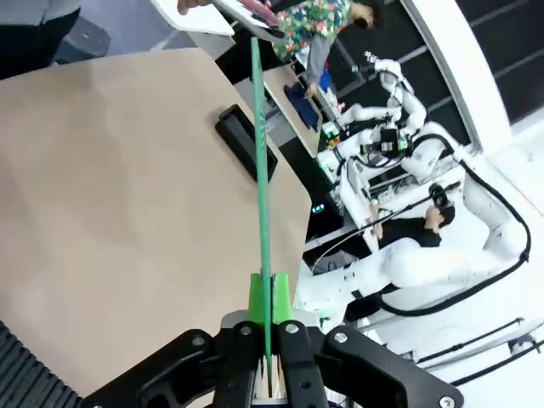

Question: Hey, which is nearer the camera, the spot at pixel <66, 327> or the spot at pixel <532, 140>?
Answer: The spot at pixel <66, 327> is closest.

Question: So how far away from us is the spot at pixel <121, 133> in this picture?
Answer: I'd estimate 0.41 m.

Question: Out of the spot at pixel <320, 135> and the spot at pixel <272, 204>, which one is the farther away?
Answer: The spot at pixel <320, 135> is more distant.

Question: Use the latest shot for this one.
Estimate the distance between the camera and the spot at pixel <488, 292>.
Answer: Looks like 2.43 m.

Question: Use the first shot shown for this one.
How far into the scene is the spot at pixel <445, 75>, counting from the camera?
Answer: Roughly 3.74 m.

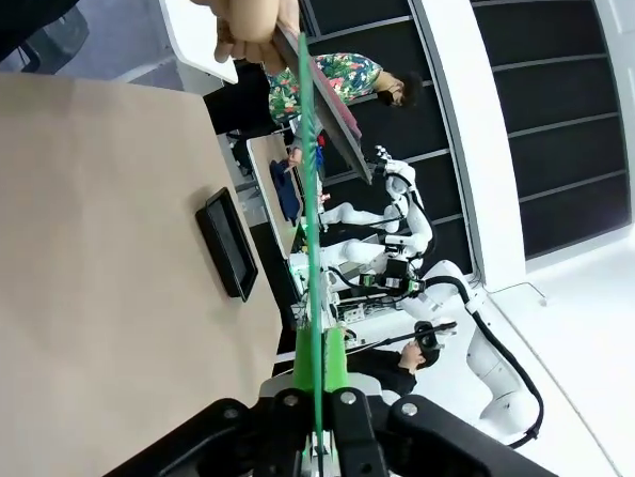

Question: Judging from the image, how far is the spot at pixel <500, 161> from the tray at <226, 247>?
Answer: About 4.38 m.

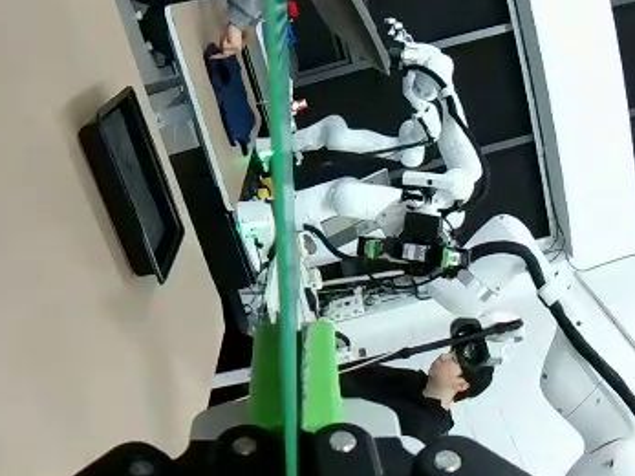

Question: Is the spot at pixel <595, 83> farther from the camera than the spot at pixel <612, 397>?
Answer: Yes

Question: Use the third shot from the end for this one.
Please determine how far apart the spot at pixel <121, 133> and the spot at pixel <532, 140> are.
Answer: Approximately 5.13 m.

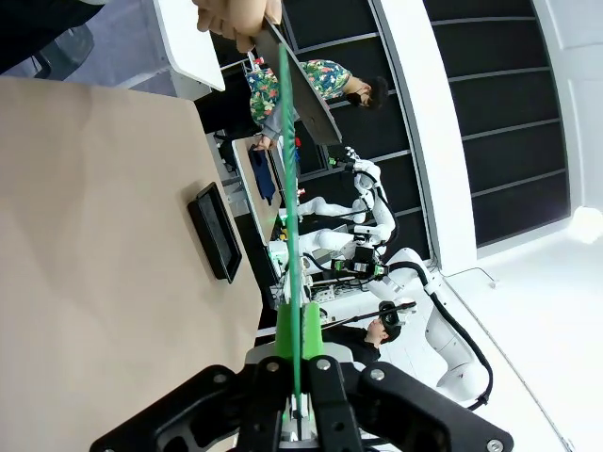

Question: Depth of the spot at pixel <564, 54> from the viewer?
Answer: Roughly 3.59 m from the viewpoint.

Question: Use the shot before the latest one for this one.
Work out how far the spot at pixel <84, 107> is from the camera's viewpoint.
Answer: It's roughly 0.63 m from the lens.

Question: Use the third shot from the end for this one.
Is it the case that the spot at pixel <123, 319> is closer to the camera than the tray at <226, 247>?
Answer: Yes

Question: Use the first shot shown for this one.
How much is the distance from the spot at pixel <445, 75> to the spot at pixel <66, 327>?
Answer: Roughly 4.94 m in a straight line.

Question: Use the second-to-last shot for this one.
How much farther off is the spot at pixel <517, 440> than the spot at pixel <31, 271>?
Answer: About 3.09 m further away.

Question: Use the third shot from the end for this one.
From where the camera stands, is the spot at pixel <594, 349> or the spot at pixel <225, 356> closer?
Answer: Should be the spot at pixel <225, 356>.

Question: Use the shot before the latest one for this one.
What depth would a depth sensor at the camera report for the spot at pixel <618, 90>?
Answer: Roughly 4.38 m from the viewpoint.

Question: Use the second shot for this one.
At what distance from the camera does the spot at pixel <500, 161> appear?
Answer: About 4.26 m.

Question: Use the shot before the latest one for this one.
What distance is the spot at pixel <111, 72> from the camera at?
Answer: I'd say 0.73 m.

